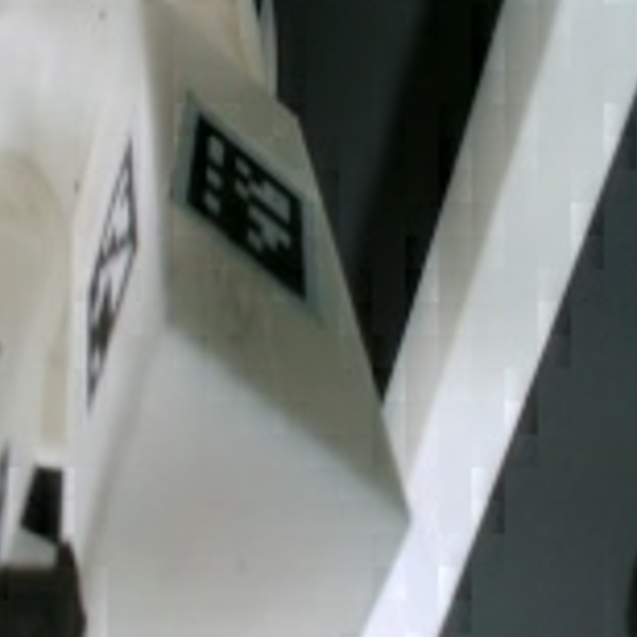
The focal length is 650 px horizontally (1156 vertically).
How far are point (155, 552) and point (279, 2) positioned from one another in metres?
0.099

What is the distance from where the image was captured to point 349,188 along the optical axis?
17.6 centimetres

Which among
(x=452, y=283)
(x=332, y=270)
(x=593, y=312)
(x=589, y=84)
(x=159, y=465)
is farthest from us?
(x=593, y=312)

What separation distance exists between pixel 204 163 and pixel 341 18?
71 mm

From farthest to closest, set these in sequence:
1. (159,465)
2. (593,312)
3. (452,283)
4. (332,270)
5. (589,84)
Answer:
(593,312) → (452,283) → (589,84) → (332,270) → (159,465)

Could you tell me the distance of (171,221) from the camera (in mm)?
89

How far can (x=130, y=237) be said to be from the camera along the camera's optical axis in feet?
0.329

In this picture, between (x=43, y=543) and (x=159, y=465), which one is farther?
(x=43, y=543)

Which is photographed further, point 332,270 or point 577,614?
point 577,614

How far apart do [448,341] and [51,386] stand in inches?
3.84

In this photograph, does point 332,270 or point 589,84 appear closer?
point 332,270

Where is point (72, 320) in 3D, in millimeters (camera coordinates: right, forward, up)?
(-48, 126, 0)

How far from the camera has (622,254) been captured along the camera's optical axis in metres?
0.183

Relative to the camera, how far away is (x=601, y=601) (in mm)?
217

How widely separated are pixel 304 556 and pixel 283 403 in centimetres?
1.2

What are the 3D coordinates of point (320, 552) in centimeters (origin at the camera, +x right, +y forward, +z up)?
(0.0, 8.7, -1.7)

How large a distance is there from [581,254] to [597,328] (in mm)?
15

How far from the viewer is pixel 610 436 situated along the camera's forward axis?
19.9cm

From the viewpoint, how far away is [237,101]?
0.123m

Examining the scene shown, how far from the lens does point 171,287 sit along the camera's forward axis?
81 millimetres

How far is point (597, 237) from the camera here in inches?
7.15

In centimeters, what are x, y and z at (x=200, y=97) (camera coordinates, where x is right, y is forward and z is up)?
(-2.1, 11.4, 2.2)
